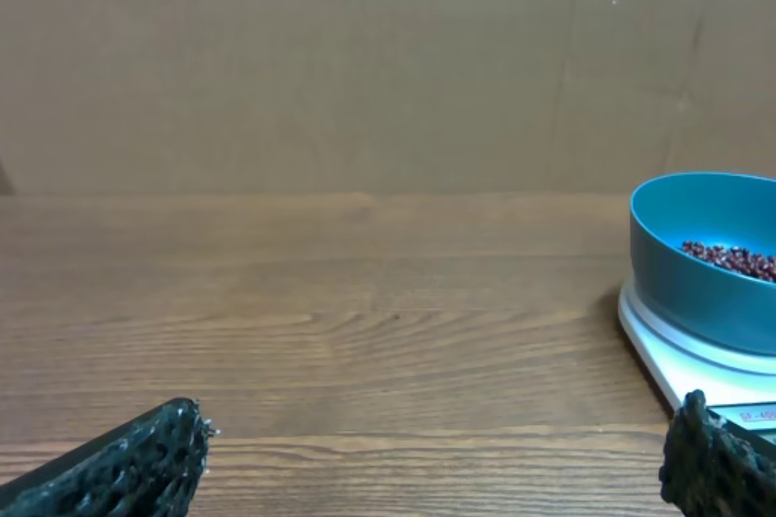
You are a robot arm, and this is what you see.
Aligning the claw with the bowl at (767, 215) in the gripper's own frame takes 25.6 cm to the right and 7.0 cm down.
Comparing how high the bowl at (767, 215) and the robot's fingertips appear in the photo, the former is higher.
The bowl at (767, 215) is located 39.2 cm from the end effector's fingertips.
